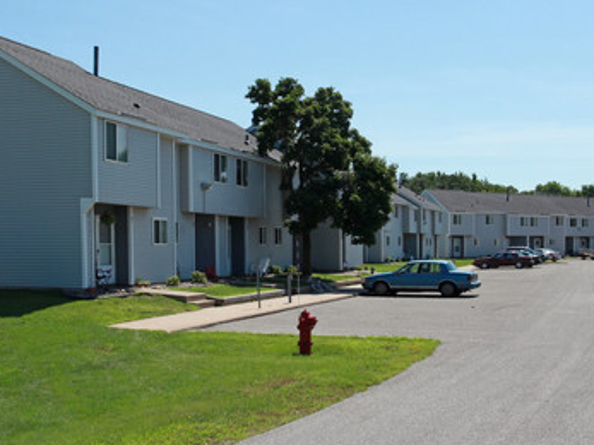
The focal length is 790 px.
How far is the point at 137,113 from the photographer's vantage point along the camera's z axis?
27766 millimetres

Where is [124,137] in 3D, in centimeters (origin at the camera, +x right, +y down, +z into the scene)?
(-553, -272, 2525)

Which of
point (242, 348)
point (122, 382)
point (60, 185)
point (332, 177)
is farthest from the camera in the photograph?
point (332, 177)

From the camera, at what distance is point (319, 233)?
149ft

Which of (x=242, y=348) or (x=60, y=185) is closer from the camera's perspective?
(x=242, y=348)

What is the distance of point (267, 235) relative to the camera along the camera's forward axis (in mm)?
39434

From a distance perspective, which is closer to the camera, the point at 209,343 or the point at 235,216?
the point at 209,343

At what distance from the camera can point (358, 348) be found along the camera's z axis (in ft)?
49.5

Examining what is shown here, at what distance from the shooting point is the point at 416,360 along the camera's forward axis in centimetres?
1362

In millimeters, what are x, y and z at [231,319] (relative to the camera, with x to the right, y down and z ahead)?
(-1653, 2453, 20355)

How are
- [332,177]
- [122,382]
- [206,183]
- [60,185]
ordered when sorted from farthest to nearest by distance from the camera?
[332,177] → [206,183] → [60,185] → [122,382]

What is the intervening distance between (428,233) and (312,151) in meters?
41.9

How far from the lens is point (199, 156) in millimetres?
31313

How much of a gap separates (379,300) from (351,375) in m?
16.6

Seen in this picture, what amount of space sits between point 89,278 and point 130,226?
3.16 meters

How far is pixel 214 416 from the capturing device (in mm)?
9471

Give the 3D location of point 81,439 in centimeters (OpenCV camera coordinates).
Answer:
(-228, 228, 857)

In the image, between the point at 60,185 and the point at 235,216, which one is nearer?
the point at 60,185

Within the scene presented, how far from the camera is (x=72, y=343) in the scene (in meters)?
15.5

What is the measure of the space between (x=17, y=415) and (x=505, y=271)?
48919 millimetres

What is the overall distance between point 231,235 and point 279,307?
13.2m

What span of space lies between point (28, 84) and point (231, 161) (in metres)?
12.0

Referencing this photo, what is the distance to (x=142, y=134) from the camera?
2651cm
